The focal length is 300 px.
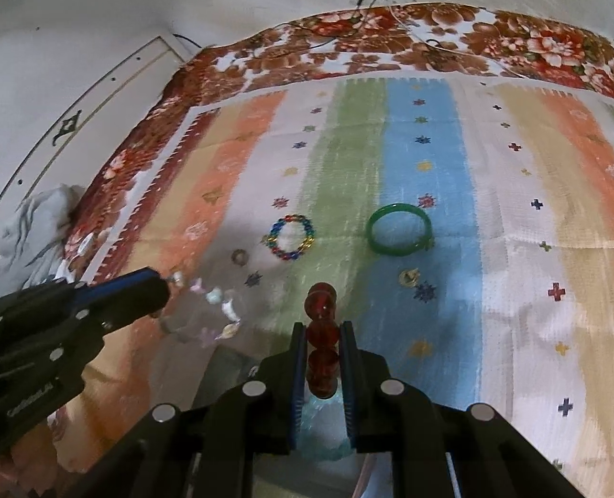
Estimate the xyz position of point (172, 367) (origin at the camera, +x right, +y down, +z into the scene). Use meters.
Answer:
(-0.160, 0.137, 0.300)

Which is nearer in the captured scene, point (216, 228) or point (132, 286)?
point (132, 286)

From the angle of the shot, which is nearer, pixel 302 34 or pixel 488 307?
pixel 488 307

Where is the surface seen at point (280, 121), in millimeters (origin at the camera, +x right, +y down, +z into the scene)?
(-54, -246, 531)

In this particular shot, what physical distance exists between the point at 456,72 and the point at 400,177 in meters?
0.37

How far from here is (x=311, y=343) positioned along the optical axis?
4.82 inches

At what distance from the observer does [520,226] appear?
268 millimetres

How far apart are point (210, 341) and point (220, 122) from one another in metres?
0.52

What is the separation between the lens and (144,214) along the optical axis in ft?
1.69

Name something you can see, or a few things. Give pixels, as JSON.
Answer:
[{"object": "pale turquoise bracelet", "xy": [324, 434]}, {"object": "pale clear-bead bracelet", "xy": [208, 308]}, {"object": "crumpled white cloth", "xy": [38, 229]}]

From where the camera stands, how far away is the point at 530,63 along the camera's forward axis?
45.3 cm

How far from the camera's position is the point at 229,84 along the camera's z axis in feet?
2.46

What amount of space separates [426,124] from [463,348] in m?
0.35

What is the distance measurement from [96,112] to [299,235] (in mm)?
947

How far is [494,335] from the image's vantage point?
221mm

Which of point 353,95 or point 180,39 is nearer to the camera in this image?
point 353,95

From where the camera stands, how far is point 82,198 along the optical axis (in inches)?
26.89

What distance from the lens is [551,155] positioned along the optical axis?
304 millimetres
